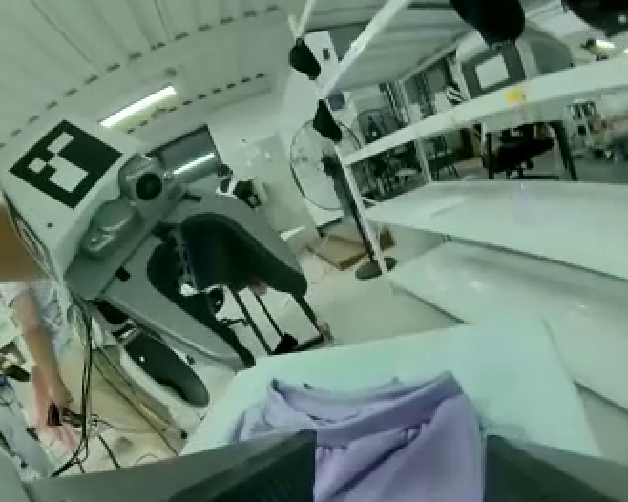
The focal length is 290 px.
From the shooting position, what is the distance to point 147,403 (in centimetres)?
120.5

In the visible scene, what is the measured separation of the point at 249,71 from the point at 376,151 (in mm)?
3767

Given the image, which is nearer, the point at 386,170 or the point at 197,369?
the point at 197,369

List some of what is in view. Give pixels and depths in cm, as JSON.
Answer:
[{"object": "white rack", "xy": [550, 86], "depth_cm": 43.7}]

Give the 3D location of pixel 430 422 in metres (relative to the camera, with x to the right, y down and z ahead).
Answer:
(0.117, 0.184, 0.256)

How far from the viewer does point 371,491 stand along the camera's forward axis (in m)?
0.223

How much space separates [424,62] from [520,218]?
1.226 meters

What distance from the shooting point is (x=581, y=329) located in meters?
0.726

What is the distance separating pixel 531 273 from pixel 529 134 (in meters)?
1.382

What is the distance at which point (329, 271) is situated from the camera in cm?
319.3

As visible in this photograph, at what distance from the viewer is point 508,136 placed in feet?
6.145

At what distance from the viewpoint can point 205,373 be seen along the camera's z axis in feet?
7.459

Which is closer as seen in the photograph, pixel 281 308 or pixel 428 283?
pixel 428 283

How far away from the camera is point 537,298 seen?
3.266ft

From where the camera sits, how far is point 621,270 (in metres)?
0.403

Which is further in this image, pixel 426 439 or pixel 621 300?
pixel 621 300

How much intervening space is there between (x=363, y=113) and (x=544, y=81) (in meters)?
4.917

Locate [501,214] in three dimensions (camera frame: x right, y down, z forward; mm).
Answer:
(660, -153, 899)
